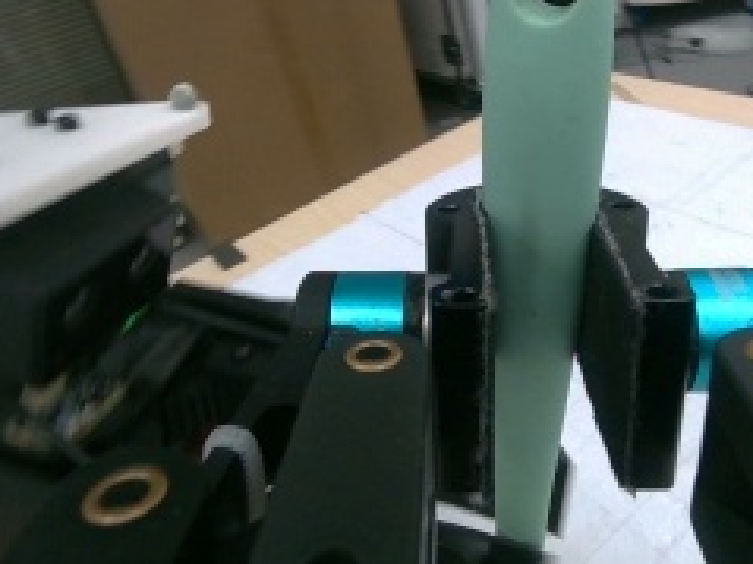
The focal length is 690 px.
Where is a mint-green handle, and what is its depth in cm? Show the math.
Pixel: (546, 222)
Edge pixels: (485, 212), (595, 220)
Apparent size = √((595 − 485)² + (220 − 212)²) = 110 px
True size ≈ 1.6 cm
Depth = focal length × true size / apparent size = 690 × 1.6 / 110 = 10.0 cm
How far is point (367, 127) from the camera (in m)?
2.074
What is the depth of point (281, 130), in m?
1.916
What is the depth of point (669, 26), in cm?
283.8
